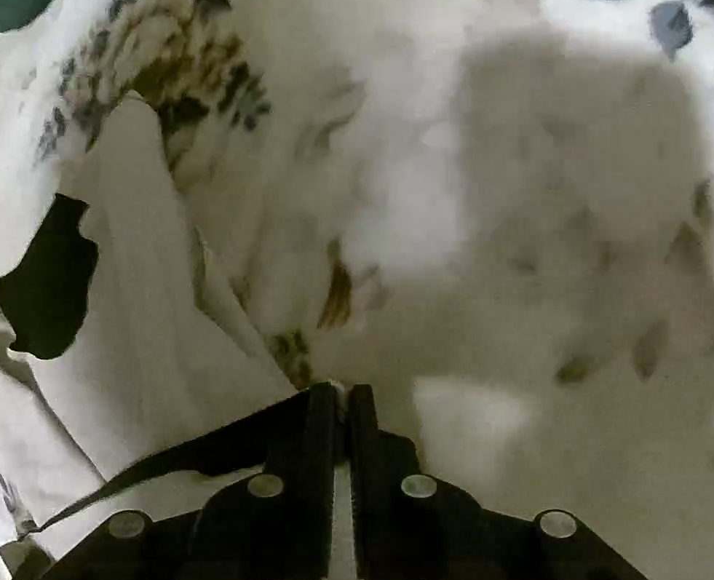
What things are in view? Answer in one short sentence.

A black gripper is in front of pale, rumpled fabric with dark, brown and blue-grey patterns.

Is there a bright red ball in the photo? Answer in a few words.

No, there isn't.

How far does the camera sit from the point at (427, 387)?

Approx. 170 millimeters

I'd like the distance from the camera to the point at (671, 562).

Approx. 122 millimeters

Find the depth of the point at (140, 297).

Approx. 225 millimeters

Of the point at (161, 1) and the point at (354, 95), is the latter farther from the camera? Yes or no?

No

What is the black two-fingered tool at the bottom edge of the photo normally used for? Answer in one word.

Gripping

